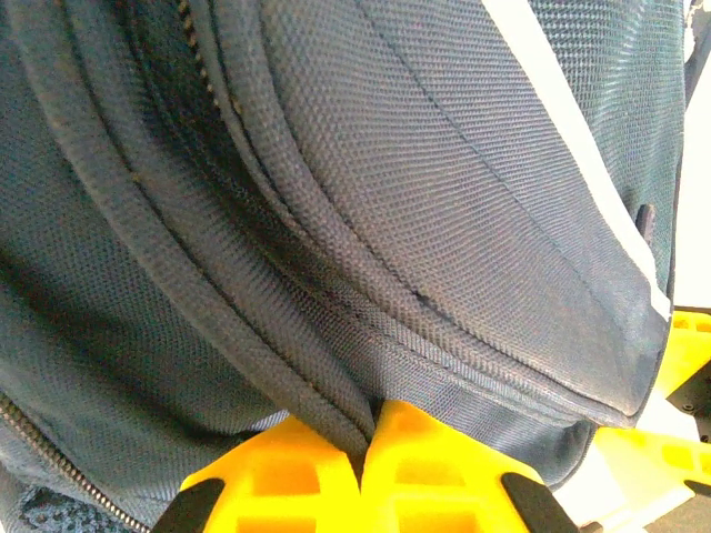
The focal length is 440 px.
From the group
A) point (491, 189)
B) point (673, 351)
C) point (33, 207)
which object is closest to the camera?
point (33, 207)

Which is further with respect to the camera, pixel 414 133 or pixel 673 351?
pixel 673 351

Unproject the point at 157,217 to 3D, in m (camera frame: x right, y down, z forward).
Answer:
(-0.027, -0.006, 0.059)

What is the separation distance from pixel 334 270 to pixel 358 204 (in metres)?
0.01

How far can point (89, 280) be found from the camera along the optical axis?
0.224 ft

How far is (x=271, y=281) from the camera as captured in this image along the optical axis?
68 mm

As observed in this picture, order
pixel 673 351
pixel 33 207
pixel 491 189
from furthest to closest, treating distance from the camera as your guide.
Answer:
pixel 673 351 > pixel 491 189 > pixel 33 207

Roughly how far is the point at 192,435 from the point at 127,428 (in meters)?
0.01

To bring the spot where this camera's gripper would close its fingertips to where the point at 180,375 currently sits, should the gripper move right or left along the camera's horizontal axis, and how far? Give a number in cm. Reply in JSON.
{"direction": "left", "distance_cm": 3.5}

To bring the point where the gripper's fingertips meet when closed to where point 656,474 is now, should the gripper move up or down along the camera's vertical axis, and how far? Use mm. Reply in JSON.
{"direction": "down", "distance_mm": 56}

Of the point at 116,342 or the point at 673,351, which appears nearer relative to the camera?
the point at 116,342

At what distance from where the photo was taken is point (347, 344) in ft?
0.26

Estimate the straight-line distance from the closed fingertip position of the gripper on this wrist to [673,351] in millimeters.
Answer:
231

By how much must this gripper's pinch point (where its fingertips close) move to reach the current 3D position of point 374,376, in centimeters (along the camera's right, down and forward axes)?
(0.2, -1.2, -0.7)

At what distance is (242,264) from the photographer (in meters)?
0.07

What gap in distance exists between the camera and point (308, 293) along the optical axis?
0.07 meters

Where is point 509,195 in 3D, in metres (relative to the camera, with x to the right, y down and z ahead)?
(0.032, -0.014, 0.091)

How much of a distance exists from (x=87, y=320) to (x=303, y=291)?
0.121 feet

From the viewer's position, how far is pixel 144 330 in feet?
0.25

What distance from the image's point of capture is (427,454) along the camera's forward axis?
71 mm

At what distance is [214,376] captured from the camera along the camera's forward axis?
0.08m

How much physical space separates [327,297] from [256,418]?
0.112 ft

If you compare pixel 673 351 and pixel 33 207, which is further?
pixel 673 351

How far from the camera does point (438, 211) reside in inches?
3.01

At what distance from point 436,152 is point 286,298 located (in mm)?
35

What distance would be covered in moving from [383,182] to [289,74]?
0.071 feet

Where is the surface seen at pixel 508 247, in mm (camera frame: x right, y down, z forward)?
(32, -4, 92)
